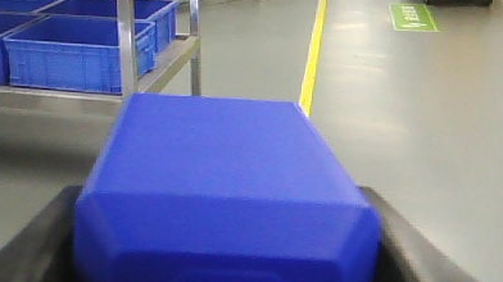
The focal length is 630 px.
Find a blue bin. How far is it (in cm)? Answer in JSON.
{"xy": [220, 210], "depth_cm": 9.1}
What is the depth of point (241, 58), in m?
3.509
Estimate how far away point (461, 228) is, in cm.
196.7
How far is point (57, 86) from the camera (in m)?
2.023
